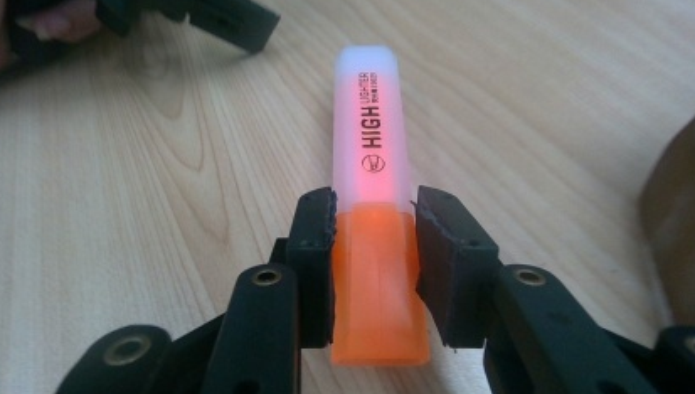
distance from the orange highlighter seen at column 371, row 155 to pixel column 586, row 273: 78 millimetres.
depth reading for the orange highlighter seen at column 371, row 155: 113 millimetres.
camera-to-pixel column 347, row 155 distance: 114 millimetres.
